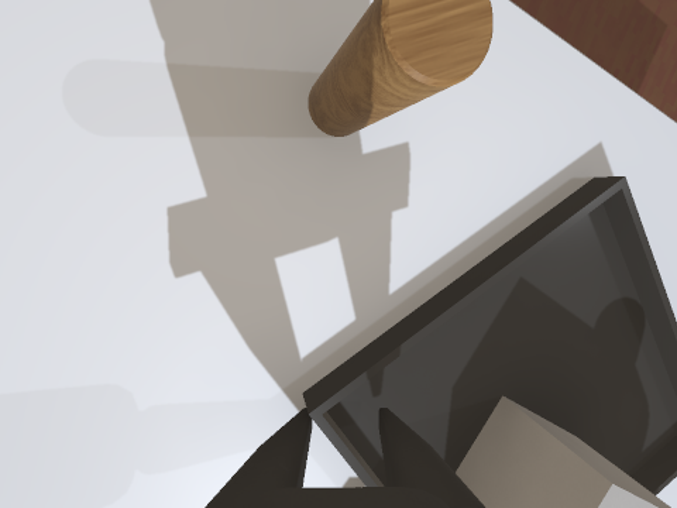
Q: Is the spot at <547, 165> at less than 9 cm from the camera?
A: No.
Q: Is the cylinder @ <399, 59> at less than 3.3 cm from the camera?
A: No.
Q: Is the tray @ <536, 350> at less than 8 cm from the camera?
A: No.
